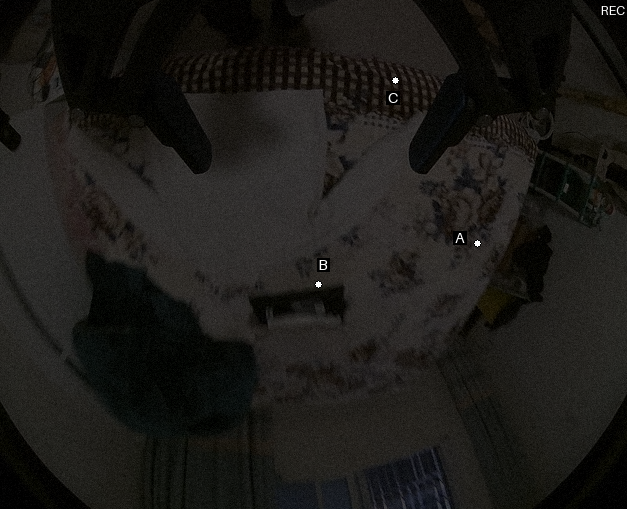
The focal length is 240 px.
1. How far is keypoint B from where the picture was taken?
26.3 inches.
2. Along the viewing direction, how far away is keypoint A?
26.8 inches.
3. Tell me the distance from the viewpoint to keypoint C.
16.0 inches.
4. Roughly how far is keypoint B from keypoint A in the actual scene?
21.7 inches.
